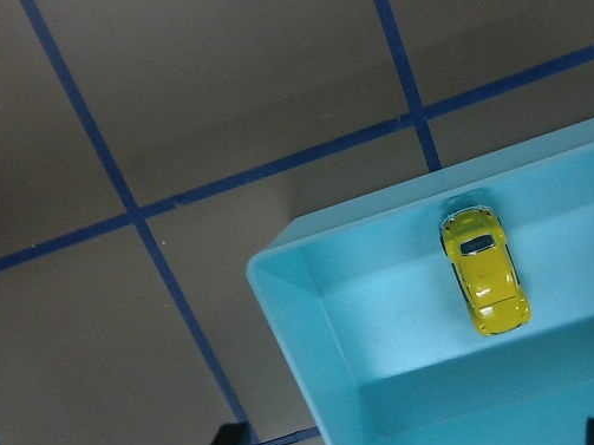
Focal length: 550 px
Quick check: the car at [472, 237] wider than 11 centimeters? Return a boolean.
false

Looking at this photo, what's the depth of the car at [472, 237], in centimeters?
40.7

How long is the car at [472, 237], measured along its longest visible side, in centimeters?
10.4

